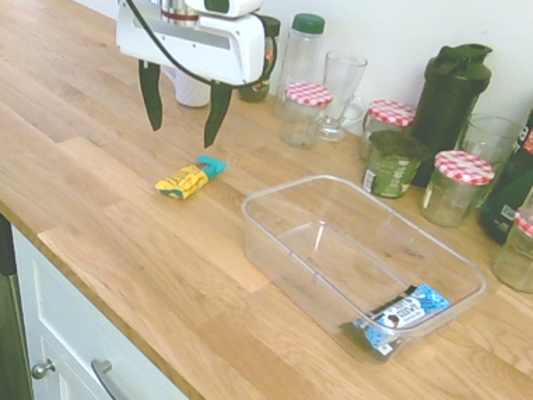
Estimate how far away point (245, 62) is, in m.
0.614
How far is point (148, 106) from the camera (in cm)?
73.9
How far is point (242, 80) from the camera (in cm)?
63.0
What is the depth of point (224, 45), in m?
0.625
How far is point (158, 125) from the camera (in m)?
0.758
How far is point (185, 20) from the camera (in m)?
0.625
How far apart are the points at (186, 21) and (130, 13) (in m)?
0.090
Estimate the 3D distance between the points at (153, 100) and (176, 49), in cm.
8.8
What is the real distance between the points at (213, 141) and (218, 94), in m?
0.074
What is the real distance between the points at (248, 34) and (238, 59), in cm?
3.1
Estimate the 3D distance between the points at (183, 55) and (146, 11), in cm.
7.0
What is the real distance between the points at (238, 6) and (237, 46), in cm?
4.6
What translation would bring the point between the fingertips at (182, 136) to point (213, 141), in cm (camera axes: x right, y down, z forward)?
4.1, 1.2, -2.2
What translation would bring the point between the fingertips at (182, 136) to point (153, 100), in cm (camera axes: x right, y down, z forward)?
-3.9, -4.6, -1.5
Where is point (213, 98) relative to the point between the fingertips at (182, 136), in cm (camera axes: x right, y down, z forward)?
4.0, -3.4, -7.0
